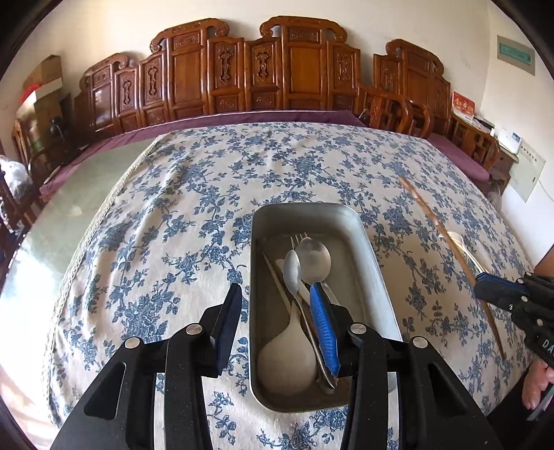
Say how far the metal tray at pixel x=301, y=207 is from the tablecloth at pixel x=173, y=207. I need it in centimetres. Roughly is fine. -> 22 cm
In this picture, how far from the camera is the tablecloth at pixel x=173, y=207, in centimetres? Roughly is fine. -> 33 cm
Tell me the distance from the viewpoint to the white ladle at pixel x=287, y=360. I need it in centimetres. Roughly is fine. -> 16 cm
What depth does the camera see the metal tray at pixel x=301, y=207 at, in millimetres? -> 249 mm
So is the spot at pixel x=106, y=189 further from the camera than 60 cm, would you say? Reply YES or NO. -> NO
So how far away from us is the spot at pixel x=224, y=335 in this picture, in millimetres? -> 82 mm
